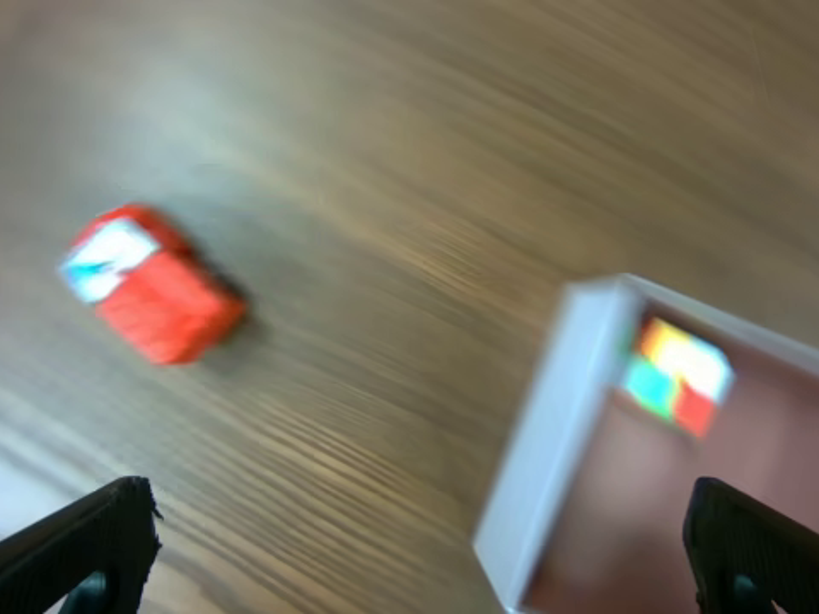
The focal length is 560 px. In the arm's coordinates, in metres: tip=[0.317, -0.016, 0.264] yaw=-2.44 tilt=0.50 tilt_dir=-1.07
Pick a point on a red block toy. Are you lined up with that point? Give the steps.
Red block toy: pixel (133, 272)
Spot straight below the gripper: (377, 373)
Gap right in the picture ≈ -0.133 m
Gap up in the picture ≈ 0.060 m
Picture right, in the arm's axes = (cos(yaw), sin(yaw)) = (cos(-2.44), sin(-2.44)) = (-0.764, -0.645)
Picture up, in the arm's axes = (-sin(yaw), cos(yaw)) = (0.645, -0.764)
Move = gap right × picture right + gap up × picture up = -0.133 × (-0.764, -0.645) + 0.060 × (0.645, -0.764) = (0.140, 0.040) m
New position = tip + move = (0.317, -0.016) + (0.140, 0.040) = (0.457, 0.024) m
Distance to move = √(0.140² + 0.040²) = 0.146 m
Lined up (within 0.02 m)? 0.146 ≥ 0.02, so no
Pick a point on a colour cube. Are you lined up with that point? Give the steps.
Colour cube: pixel (679, 376)
Spot straight below the gripper: (377, 373)
Gap right in the picture ≈ 0.183 m
Gap up in the picture ≈ 0.003 m
Picture right, in the arm's axes = (cos(yaw), sin(yaw)) = (cos(-2.44), sin(-2.44)) = (-0.764, -0.645)
Picture up, in the arm's axes = (-sin(yaw), cos(yaw)) = (0.645, -0.764)
Move = gap right × picture right + gap up × picture up = 0.183 × (-0.764, -0.645) + 0.003 × (0.645, -0.764) = (-0.138, -0.120) m
New position = tip + move = (0.317, -0.016) + (-0.138, -0.120) = (0.179, -0.136) m
Distance to move = √((-0.138)² + (-0.120)²) = 0.183 m
Lined up (within 0.02 m)? 0.183 ≥ 0.02, so no
